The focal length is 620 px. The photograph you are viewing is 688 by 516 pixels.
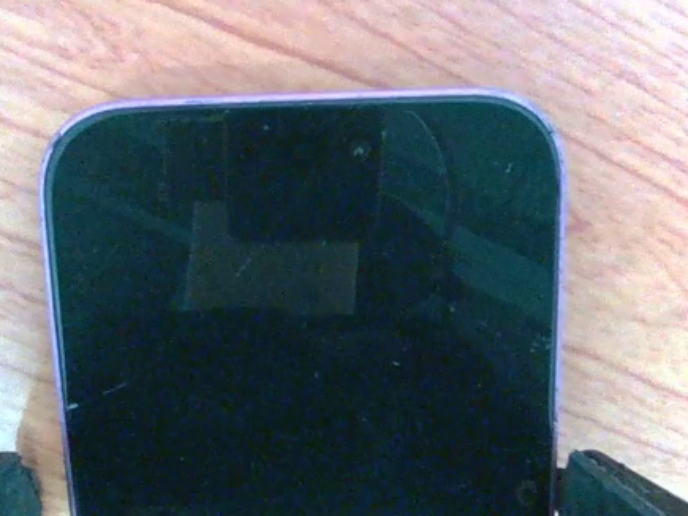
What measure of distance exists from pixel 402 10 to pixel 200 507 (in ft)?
0.257

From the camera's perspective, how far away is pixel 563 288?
0.331 ft

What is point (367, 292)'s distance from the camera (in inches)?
3.44

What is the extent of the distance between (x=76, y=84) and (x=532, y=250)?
70 millimetres

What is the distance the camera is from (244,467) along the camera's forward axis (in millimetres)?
88

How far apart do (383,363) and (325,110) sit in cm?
3.6

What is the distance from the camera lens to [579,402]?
0.104 meters

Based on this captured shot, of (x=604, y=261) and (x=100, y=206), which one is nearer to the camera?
(x=100, y=206)

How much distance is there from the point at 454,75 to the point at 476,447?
0.055 metres

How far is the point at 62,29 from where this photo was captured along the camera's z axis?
86mm

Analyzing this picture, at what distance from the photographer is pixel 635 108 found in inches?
3.89

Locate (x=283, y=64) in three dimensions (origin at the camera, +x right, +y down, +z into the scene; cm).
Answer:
(-0.9, -2.8, 9.1)

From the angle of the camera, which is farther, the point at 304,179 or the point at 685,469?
the point at 685,469

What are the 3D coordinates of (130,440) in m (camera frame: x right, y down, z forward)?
(-0.031, 0.026, 0.086)

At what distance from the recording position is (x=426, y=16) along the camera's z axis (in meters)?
0.093

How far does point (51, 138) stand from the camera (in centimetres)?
8.7

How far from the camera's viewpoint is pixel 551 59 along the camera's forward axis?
96mm

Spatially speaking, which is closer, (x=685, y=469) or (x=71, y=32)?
(x=71, y=32)

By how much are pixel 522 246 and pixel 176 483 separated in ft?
0.197

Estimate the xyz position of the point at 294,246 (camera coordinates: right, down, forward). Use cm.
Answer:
(-0.7, -0.2, 8.5)
